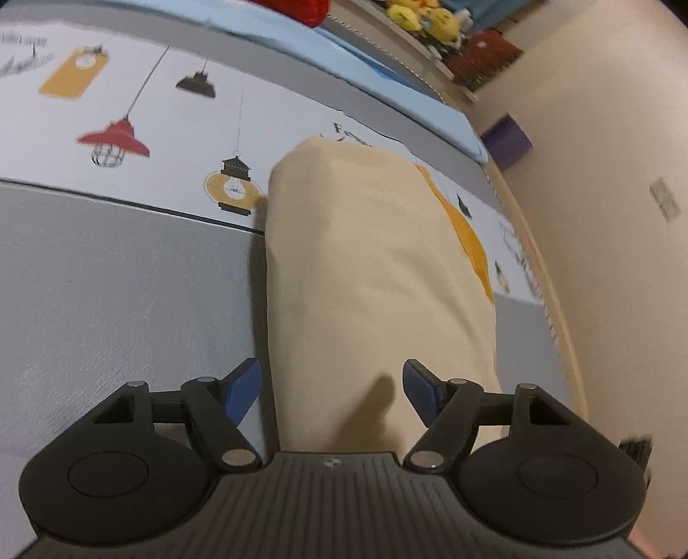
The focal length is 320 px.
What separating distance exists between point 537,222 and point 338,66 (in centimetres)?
111.1

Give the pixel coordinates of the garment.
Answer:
(370,275)

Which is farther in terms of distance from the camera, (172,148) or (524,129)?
(524,129)

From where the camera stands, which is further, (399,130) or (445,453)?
(399,130)

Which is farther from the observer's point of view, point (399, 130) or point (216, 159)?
point (399, 130)

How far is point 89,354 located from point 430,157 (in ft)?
2.53

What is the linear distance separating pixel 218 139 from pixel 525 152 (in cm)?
151.6

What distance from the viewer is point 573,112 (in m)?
1.07

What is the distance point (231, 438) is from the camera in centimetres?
6.7

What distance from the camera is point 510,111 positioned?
1310 mm

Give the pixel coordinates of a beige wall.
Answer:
[611, 142]

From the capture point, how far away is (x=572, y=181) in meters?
1.09

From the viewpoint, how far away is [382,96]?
70.7cm

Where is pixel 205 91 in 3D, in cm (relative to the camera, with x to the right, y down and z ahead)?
(-17.1, -25.8, 33.7)

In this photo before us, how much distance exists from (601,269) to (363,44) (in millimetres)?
1278

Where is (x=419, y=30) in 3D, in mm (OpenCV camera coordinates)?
(373, -1155, 1052)

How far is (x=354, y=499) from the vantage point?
4.9 centimetres

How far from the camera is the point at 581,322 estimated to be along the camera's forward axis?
39.86 inches

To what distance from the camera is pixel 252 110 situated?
1.232ft
